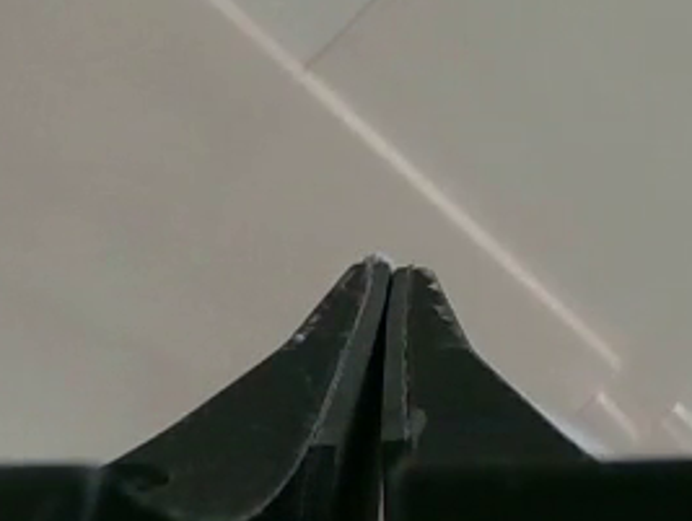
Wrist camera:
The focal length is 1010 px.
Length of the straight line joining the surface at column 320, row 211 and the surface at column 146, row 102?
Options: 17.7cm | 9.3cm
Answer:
17.7cm
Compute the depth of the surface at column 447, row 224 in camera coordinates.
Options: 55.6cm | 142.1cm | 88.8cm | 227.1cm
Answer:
88.8cm
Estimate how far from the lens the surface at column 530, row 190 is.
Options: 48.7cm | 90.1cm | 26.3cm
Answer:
90.1cm
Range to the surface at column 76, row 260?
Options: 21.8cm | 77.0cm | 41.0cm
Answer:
77.0cm
